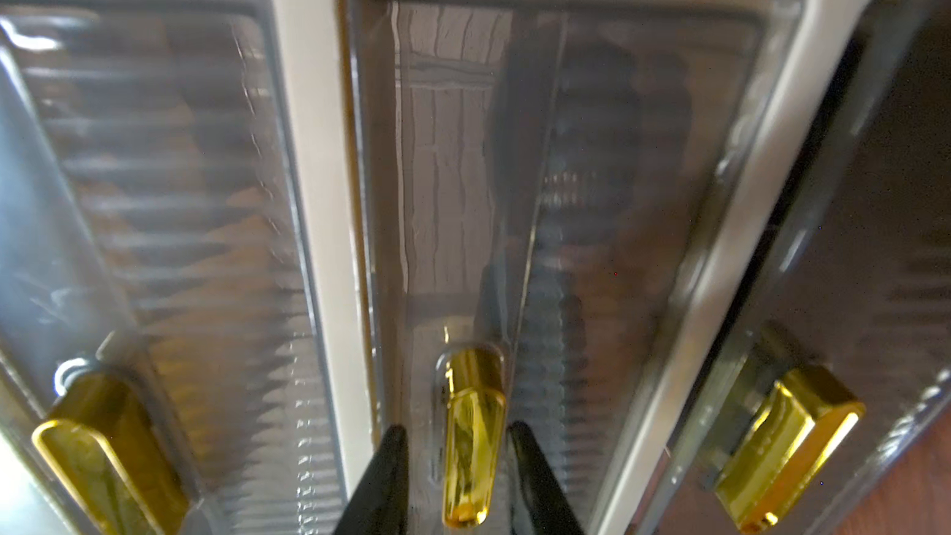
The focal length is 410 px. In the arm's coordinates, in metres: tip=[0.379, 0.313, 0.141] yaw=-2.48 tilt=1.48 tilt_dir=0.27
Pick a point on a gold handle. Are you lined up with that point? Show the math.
Gold handle: at (809, 413)
Going straight down, the gripper lands at: (465, 450)
Error right in the picture ≈ 0.010 m
Error up in the picture ≈ 0.011 m
Picture right, in the arm's axes = (cos(yaw), sin(yaw)) = (cos(-2.48), sin(-2.48)) = (-0.789, -0.614)
Picture up, in the arm's axes = (-sin(yaw), cos(yaw)) = (0.614, -0.789)
Move = error right × picture right + error up × picture up = 0.010 × (-0.789, -0.614) + 0.011 × (0.614, -0.789) = (-0.001, -0.015) m
New position = tip + move = (0.379, 0.313) + (-0.001, -0.015) = (0.378, 0.298) m
Distance to move = √((-0.001)² + (-0.015)²) = 0.015 m
Lined up (within 0.02 m)? 0.015 < 0.02, so yes
